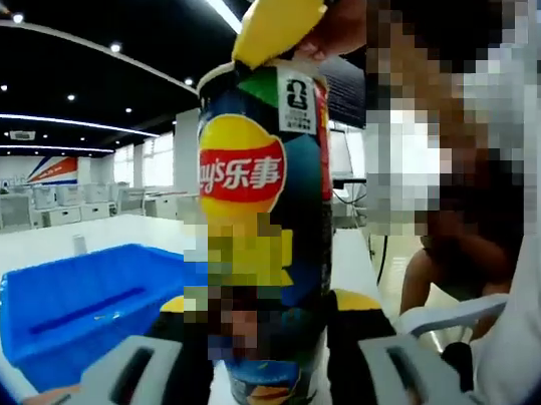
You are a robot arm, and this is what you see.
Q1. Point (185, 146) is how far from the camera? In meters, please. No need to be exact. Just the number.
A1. 4.26

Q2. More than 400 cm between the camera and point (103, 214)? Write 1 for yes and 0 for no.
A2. 0

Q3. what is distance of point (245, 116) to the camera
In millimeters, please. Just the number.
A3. 71

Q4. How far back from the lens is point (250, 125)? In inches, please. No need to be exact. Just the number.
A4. 3

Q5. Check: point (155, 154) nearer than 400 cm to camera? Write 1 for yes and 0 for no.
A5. 0

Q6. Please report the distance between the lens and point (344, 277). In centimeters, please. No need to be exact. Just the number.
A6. 32

